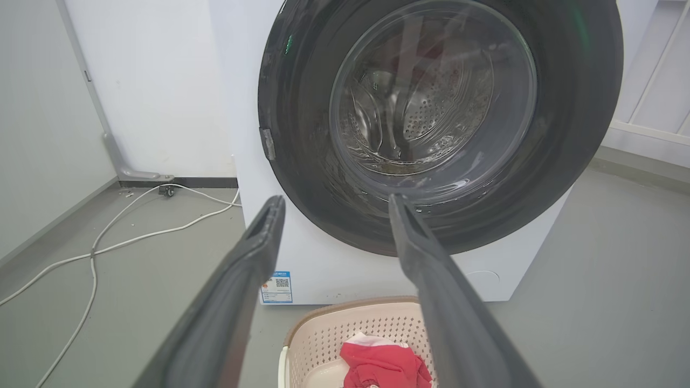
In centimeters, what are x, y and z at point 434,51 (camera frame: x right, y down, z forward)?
(13.4, -19.7, 38.5)

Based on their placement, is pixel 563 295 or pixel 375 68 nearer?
pixel 375 68

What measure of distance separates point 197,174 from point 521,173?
3.870 ft

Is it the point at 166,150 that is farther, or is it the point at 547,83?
the point at 166,150

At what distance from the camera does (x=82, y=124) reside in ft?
2.963

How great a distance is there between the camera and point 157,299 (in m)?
0.686

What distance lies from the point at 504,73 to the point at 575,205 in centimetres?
104.4

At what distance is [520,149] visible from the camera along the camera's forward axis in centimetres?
40.8

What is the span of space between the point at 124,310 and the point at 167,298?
4.07 inches

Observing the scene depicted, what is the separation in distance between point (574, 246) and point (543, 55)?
839mm

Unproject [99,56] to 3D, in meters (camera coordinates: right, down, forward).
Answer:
(-0.832, -0.439, 0.862)

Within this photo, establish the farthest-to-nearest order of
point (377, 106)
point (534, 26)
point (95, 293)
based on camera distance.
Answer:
point (95, 293), point (377, 106), point (534, 26)

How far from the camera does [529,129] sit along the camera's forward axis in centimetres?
39.4

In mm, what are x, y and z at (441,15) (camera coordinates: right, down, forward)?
(129, -224, 342)

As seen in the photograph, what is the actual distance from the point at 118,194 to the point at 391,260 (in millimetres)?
1210

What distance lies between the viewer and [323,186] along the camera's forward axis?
43.6 centimetres

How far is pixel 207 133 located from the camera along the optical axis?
1.049 metres

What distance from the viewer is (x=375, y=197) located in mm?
463

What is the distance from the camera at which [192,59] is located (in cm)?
88.3

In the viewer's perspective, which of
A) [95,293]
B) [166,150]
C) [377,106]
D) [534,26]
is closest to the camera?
[534,26]

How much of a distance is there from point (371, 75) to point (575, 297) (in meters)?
0.815

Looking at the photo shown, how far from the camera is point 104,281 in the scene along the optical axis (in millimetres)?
727

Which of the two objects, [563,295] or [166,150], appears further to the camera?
[166,150]
